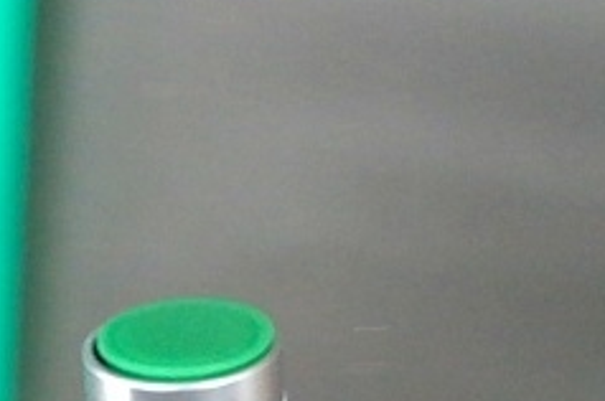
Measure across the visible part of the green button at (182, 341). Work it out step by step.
True size ≈ 2.5 cm
Opposite edges: (97, 341), (273, 341)
Size in the image = 273 - 97 = 176 px
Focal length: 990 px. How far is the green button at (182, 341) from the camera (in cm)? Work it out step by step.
Depth = focal length · true size / size in the image = 990 · 2.5 / 176 = 14.1 cm
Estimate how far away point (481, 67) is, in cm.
36.5
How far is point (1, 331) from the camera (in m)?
0.40
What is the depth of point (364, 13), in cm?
36.1
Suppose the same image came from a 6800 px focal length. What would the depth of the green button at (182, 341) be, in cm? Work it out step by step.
Depth = focal length · true size / size in the image = 6800 · 2.5 / 176 = 96.6 cm
